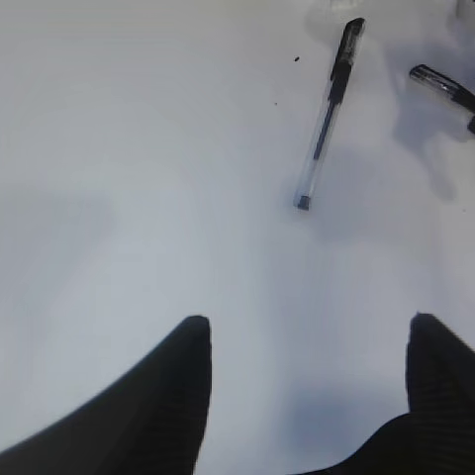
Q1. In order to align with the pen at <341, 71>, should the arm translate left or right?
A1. right

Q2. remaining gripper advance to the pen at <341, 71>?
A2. 0.270m

